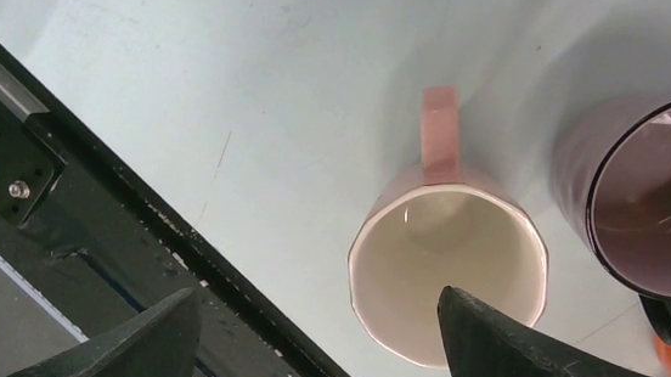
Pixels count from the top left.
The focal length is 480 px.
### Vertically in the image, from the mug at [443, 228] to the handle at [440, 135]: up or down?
up

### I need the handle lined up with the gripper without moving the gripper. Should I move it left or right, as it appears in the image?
left

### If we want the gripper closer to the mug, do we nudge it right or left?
right

